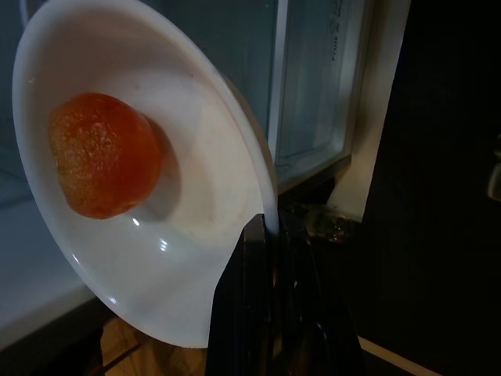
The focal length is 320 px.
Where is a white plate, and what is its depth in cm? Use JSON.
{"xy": [153, 260], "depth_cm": 17.6}
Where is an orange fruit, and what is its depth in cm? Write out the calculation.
Position in the image: (105, 148)
Edge pixels: (91, 93), (121, 212)
Size in the image = sqrt((121 - 91)^2 + (212 - 93)^2) = 123 px
Actual size ≈ 5.4 cm
Distance from the camera = focal length * actual size / size in the image = 320 * 5.4 / 123 = 14.0 cm
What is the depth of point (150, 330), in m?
0.149
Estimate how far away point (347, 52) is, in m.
0.542
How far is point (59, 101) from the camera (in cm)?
14.8
